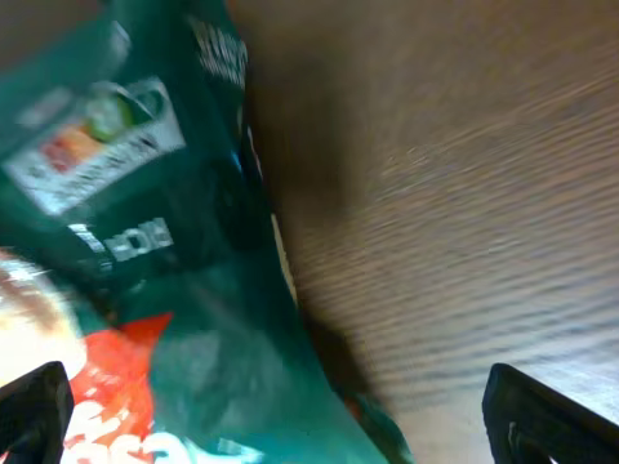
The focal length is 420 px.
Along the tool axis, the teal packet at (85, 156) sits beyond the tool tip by 25mm.
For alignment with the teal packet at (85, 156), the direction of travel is left.
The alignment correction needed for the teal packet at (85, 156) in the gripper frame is 46mm to the left and 46mm up.
